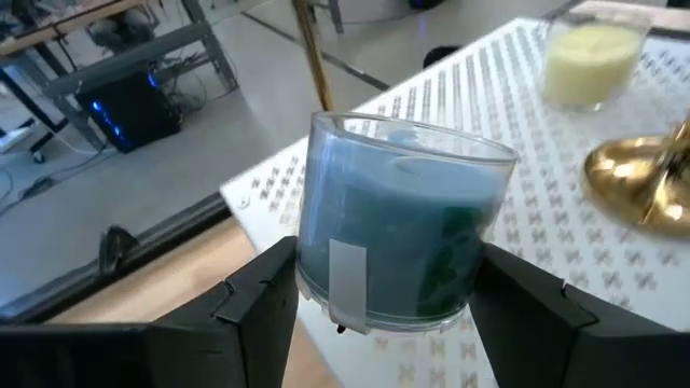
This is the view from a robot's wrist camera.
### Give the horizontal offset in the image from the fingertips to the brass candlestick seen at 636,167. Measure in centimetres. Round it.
13 right

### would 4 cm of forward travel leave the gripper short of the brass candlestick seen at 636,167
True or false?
True

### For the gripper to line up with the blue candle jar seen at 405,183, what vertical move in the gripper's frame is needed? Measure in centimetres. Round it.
3 up

